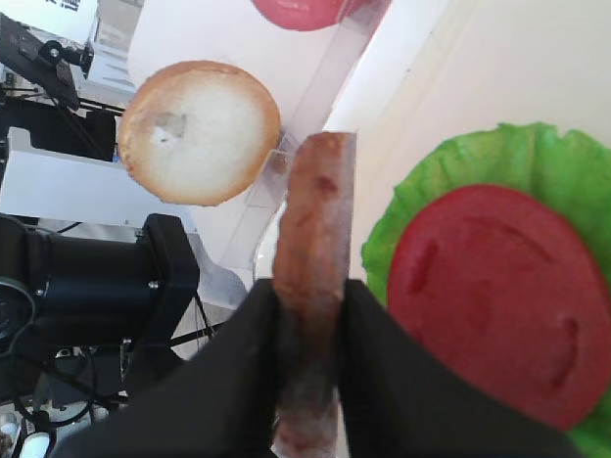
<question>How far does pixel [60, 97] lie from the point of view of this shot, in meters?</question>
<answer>About 1.022 m.</answer>
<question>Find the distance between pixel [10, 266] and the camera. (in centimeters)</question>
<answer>About 36.3 cm.</answer>
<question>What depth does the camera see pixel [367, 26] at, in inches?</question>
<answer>About 9.4 in.</answer>
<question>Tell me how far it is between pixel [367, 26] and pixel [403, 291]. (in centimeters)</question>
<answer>About 13.8 cm.</answer>
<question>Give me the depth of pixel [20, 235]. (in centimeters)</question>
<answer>About 39.4 cm.</answer>
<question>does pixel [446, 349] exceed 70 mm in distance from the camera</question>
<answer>Yes.</answer>
